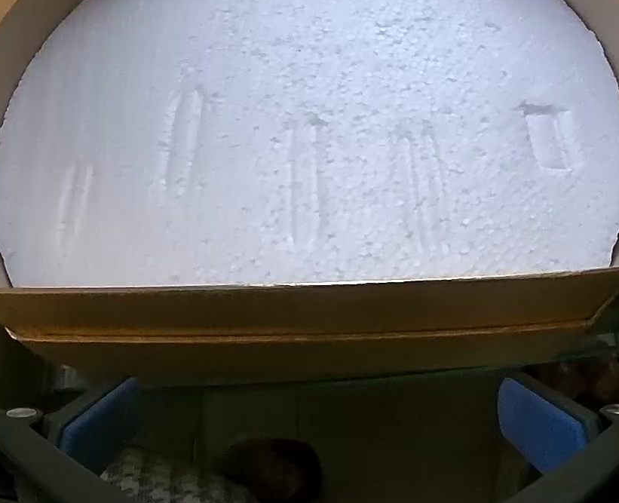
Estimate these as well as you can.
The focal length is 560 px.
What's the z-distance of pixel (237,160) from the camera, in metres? 0.266m
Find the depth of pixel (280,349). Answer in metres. 0.199m
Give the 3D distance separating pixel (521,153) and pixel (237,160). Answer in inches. 5.4in
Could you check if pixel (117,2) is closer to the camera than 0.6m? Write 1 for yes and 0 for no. 1
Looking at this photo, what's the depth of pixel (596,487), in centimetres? 6.9cm
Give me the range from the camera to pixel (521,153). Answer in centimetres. 25.7cm
